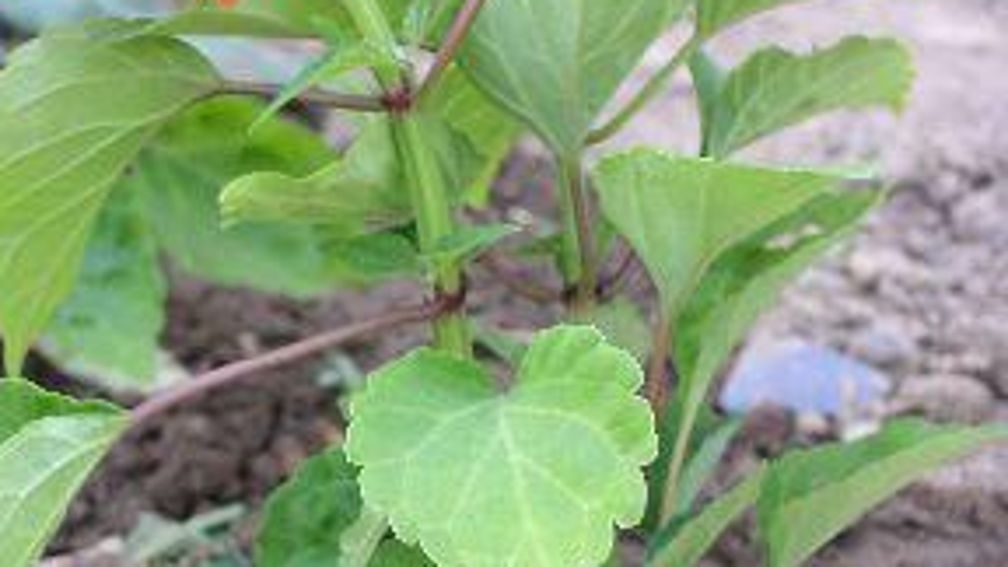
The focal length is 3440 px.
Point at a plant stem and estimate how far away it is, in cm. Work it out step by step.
Pixel: (278, 358)
Endpoints: (131, 414), (435, 306)
Size in the image = √((435 - 131)² + (414 - 306)²) = 323 px
Physical size ≈ 4.9 cm
Depth = focal length · physical size / size in the image = 3440 · 4.9 / 323 = 52.2 cm
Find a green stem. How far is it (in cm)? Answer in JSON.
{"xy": [400, 131], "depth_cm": 51.2}
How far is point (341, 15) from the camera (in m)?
0.520
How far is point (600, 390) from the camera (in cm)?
47.4
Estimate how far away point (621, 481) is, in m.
0.461
